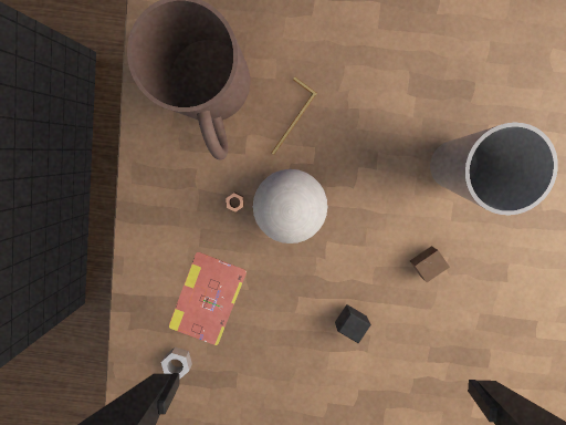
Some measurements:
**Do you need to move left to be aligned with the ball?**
yes

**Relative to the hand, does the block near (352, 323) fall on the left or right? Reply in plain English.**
I'm going with right.

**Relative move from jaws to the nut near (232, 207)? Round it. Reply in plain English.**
Approximately 7 cm to the left, 2 cm up and 26 cm forward.

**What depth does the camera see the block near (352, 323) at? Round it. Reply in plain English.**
Somewhere near 40 cm.

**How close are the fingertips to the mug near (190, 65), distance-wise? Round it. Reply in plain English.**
It's 32 cm.

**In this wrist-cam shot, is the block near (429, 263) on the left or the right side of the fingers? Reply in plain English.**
Right.

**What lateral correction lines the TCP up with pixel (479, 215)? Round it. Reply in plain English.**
Close to 17 cm to the right.

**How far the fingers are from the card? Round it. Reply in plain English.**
The card is 29 cm away.

